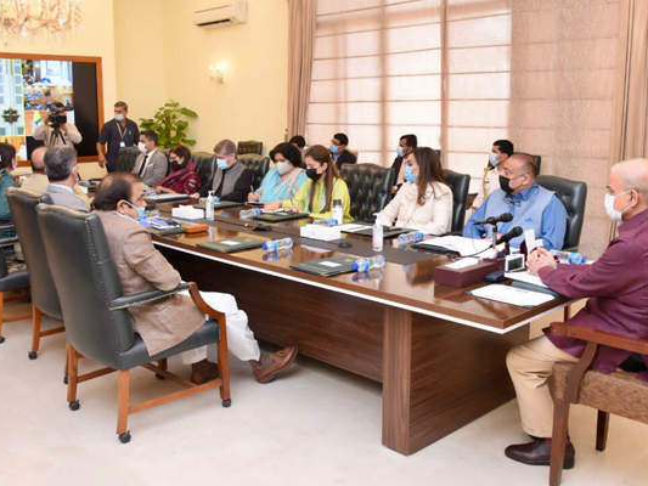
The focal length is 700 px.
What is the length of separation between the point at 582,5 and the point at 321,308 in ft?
13.8

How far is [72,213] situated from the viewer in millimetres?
2931

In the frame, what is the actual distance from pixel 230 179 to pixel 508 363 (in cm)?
388

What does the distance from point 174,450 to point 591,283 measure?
6.07 ft

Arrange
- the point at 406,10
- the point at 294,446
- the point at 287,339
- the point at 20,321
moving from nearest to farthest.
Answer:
the point at 294,446
the point at 287,339
the point at 20,321
the point at 406,10

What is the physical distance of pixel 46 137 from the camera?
9213 millimetres

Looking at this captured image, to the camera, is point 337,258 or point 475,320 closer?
point 475,320

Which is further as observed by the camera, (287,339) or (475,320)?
(287,339)

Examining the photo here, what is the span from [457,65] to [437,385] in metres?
5.05

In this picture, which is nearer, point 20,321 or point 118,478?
point 118,478

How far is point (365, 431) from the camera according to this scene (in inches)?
126

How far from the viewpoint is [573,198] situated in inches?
165

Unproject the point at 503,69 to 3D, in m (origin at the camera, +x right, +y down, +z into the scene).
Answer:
(1.78, -1.72, 6.91)

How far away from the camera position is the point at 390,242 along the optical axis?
3.92m

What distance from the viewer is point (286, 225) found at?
4558 mm

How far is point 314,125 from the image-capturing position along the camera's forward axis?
912cm

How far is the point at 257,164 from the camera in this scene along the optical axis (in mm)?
6581

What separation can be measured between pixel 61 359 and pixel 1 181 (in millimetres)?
1521

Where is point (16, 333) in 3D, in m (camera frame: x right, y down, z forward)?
(-2.01, 0.59, 4.70)

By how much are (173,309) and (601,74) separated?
466 centimetres

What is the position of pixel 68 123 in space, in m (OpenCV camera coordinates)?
(-3.49, -1.64, 9.80)

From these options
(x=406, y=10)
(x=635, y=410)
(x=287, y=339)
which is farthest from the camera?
(x=406, y=10)

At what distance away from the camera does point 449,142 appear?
7522 mm
